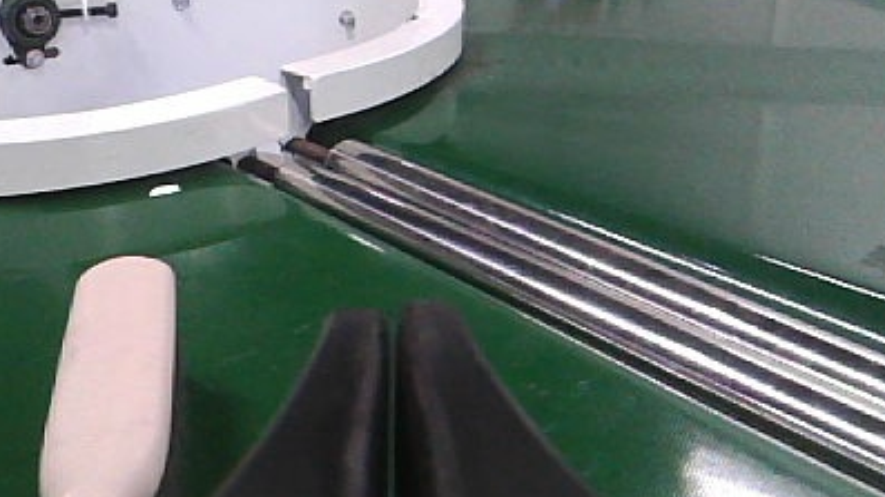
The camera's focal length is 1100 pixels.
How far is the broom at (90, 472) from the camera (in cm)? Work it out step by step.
Real size ≈ 3.7 cm
Edge pixels: (38, 460), (159, 488)
Size in pixels = √((159 - 38)² + (488 - 460)²) = 124 px
Depth = focal length × real size / size in pixels = 1100 × 3.7 / 124 = 32.8 cm
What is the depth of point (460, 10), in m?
0.858
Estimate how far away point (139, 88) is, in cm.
116.5
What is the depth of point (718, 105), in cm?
76.2
